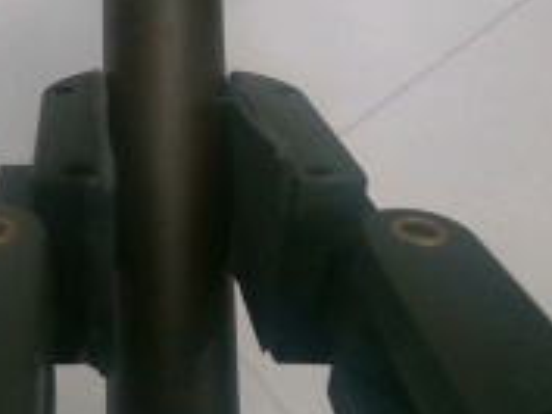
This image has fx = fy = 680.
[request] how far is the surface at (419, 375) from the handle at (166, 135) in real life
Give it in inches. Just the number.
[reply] 2.0
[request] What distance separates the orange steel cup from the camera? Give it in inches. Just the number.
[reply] not in view
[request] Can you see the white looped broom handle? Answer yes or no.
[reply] no
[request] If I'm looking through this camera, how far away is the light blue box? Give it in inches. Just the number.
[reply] no light blue box visible
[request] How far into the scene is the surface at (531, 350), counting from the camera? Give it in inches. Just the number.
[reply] 2.7
